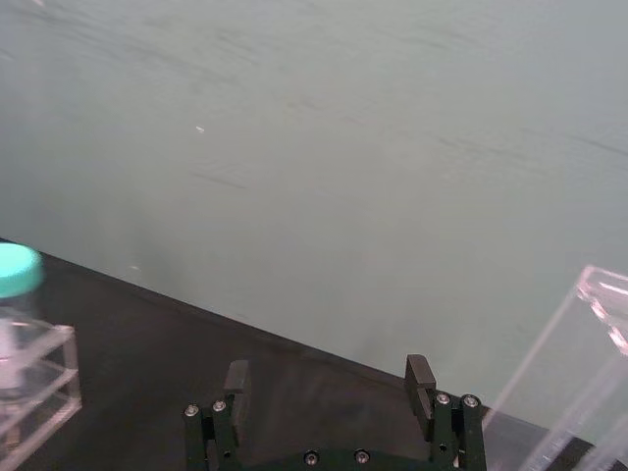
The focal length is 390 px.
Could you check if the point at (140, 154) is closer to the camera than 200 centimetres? Yes.
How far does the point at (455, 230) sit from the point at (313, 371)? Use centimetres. Approximately 42.8 centimetres.
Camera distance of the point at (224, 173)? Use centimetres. It's about 72.4 centimetres away.
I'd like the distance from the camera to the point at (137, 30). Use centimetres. It's roughly 64.5 centimetres from the lens.
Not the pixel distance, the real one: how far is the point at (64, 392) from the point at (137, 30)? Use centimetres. Around 60.5 centimetres, point to point.
